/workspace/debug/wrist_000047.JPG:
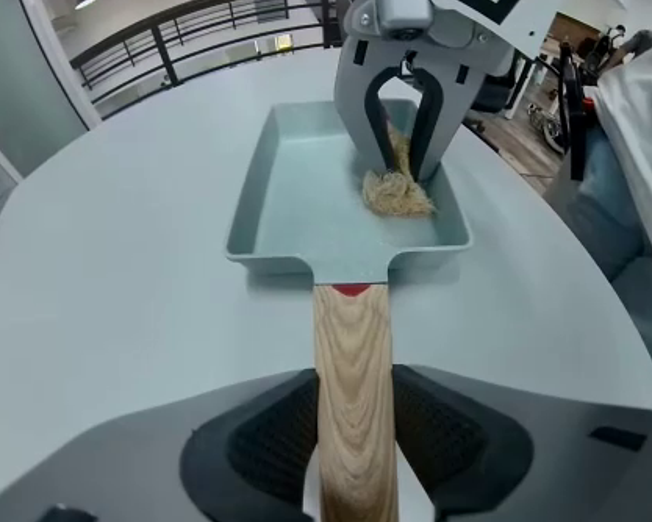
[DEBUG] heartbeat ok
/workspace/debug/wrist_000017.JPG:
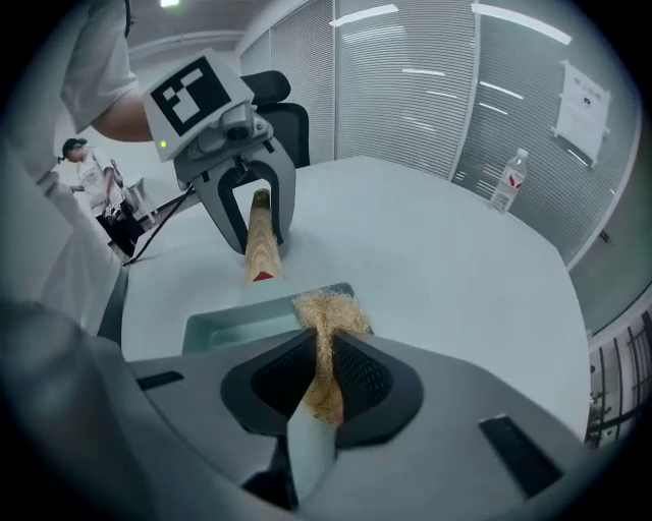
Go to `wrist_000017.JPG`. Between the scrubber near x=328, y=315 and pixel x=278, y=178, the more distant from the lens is pixel x=278, y=178.
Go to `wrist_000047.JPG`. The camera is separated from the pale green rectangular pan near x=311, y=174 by 8.7 in.
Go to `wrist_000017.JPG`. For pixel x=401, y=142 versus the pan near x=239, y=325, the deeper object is pixel x=401, y=142.
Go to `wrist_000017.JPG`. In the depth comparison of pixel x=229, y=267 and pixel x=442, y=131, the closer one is pixel x=229, y=267.
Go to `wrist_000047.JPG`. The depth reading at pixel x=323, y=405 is 3.8 in.
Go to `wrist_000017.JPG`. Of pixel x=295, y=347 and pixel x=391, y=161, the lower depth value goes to pixel x=295, y=347.
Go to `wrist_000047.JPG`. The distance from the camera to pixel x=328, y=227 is 7.4 in.
